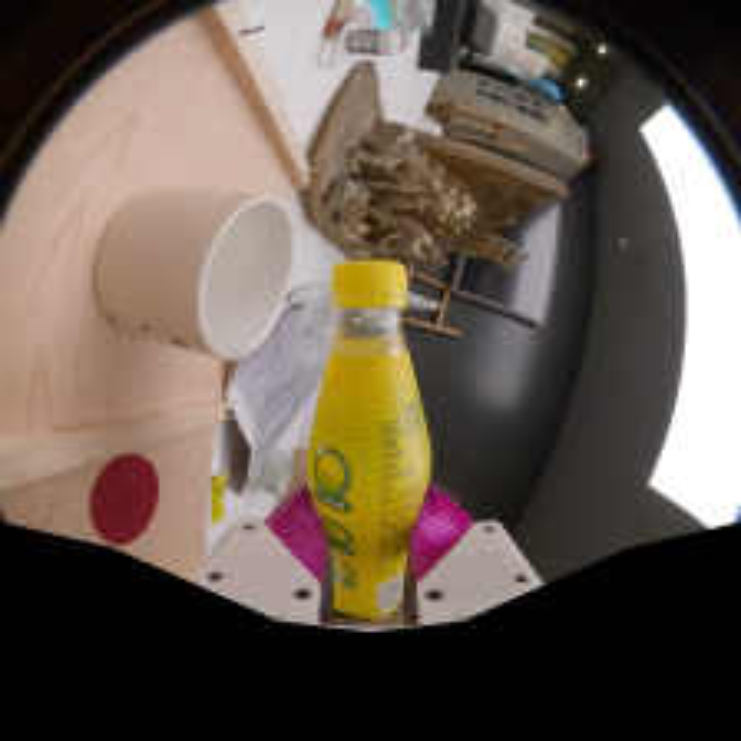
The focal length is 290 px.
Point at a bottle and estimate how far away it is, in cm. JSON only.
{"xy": [368, 458], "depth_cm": 9.7}
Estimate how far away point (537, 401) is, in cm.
237.2
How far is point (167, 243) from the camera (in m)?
0.085
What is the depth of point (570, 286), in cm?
223.9
